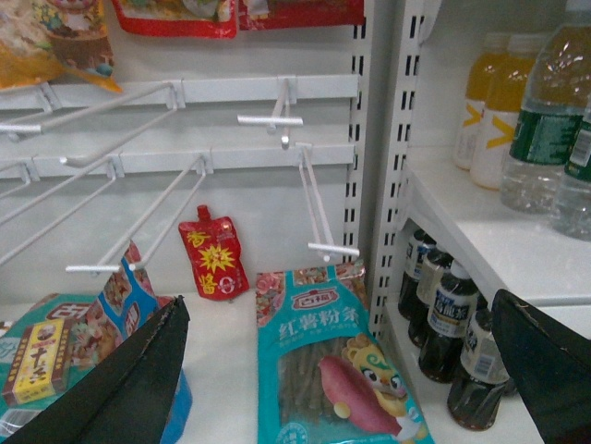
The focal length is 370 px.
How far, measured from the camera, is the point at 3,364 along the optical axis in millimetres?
460

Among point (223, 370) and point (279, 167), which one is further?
point (279, 167)

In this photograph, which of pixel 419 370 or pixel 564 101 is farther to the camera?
pixel 419 370

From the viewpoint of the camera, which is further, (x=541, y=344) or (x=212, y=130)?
(x=212, y=130)

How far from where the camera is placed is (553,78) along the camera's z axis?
367mm

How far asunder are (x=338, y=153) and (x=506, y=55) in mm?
244

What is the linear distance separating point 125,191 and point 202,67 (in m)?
0.230

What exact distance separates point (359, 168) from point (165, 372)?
0.560m

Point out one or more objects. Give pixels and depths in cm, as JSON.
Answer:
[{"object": "snack bag", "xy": [337, 371], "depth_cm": 47.2}]

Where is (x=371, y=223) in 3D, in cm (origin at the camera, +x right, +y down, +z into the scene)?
(12.1, -1.3, 69.3)

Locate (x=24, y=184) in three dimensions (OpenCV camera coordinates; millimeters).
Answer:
(-409, -66, 538)

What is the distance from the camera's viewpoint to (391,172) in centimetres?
61.6

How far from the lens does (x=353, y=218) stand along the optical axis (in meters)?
0.665

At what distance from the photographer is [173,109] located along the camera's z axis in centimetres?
48.5

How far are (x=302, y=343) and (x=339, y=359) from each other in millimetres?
63

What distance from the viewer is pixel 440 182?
521mm

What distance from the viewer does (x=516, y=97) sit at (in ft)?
1.406

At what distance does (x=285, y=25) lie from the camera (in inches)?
17.76
